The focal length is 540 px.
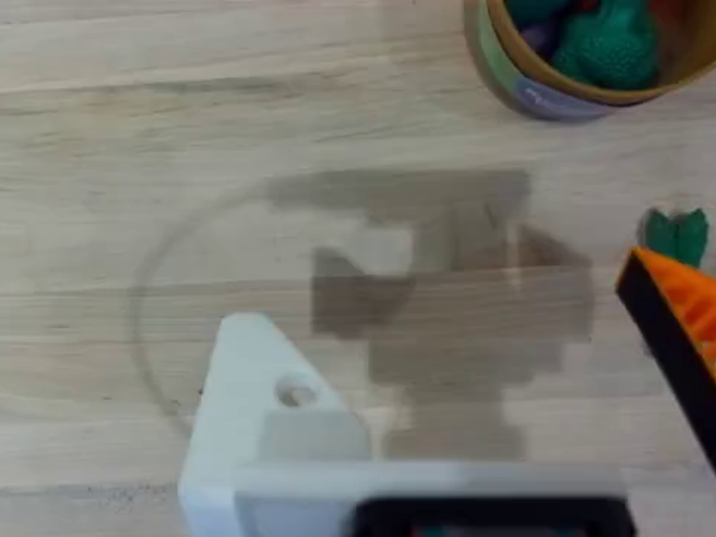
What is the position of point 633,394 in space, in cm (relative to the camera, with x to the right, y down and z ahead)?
(18.6, 8.5, 36.4)

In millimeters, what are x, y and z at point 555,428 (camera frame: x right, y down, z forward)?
(134, 108, 365)

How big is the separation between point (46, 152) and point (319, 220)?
0.207 meters

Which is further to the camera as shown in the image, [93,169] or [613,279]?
[93,169]

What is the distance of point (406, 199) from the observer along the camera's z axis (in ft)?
1.249

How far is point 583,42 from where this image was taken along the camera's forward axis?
0.314 m

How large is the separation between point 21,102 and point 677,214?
0.476 metres

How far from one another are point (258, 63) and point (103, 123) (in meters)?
0.121

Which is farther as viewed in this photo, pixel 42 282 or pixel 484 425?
pixel 42 282

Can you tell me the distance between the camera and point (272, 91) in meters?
0.393

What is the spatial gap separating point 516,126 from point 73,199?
32.1cm

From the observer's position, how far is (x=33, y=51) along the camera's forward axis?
1.334 ft

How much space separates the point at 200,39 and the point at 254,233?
0.487ft

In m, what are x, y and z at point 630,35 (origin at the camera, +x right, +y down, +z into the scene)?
(0.156, -0.134, 0.310)

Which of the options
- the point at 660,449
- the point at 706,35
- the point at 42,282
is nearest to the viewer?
the point at 706,35

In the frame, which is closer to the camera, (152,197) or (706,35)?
(706,35)

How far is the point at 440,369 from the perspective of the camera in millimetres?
371

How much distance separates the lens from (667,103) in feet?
1.235

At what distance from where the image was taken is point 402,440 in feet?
1.209

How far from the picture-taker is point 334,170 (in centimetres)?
38.5

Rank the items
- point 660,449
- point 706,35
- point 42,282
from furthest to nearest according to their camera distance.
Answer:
point 42,282 > point 660,449 > point 706,35

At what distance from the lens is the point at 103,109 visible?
1.312ft

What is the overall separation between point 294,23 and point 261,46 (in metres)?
0.029
